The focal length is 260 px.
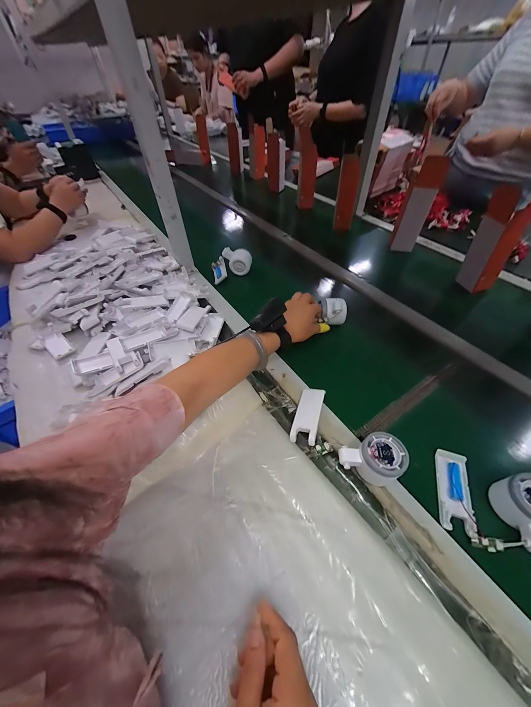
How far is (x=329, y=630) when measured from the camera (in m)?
0.27

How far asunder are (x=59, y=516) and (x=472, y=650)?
40.3 centimetres

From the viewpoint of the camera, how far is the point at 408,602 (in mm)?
276

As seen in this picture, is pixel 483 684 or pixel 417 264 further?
pixel 417 264

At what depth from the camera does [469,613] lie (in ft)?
0.90

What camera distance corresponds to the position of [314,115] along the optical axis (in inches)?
47.73

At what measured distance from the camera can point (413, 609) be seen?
10.71 inches

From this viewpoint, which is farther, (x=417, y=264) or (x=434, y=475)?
(x=417, y=264)

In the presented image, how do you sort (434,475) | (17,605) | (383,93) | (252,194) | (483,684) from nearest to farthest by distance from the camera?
1. (17,605)
2. (483,684)
3. (434,475)
4. (383,93)
5. (252,194)

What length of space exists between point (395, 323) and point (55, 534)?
2.060 feet

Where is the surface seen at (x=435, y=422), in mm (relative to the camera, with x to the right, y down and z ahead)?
(281, 114, 422)

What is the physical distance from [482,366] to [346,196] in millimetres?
685

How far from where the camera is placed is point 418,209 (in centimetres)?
70.5

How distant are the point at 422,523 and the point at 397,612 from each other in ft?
0.34

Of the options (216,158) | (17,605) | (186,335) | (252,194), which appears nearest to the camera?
(17,605)

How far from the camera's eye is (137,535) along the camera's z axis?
1.047 ft

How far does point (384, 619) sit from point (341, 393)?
38.3cm

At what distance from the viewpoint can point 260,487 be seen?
366 millimetres

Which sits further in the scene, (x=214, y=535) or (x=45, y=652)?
(x=214, y=535)

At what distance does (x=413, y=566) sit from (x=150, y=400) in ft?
1.18

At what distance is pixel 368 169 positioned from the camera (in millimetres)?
856

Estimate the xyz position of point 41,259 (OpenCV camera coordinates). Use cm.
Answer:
(-62.4, -26.1, 70.9)

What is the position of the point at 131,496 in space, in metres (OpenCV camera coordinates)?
(-0.179, 0.191, 0.341)
